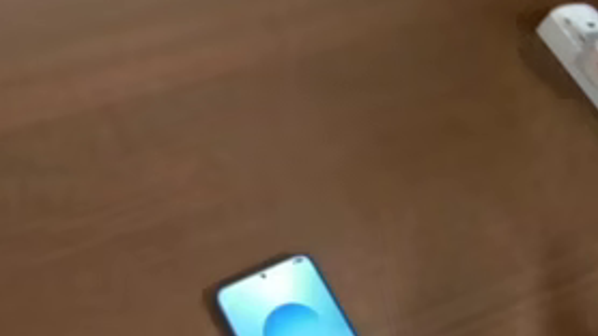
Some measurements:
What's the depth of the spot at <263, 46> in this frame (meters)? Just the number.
0.590
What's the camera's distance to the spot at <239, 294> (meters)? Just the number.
0.455
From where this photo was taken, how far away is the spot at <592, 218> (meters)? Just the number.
0.590
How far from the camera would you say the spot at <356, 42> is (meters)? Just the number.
0.623
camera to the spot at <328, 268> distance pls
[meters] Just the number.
0.495
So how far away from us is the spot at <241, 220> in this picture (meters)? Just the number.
0.494
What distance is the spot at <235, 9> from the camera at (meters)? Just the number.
0.604
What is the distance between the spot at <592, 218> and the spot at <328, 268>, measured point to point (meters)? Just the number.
0.240
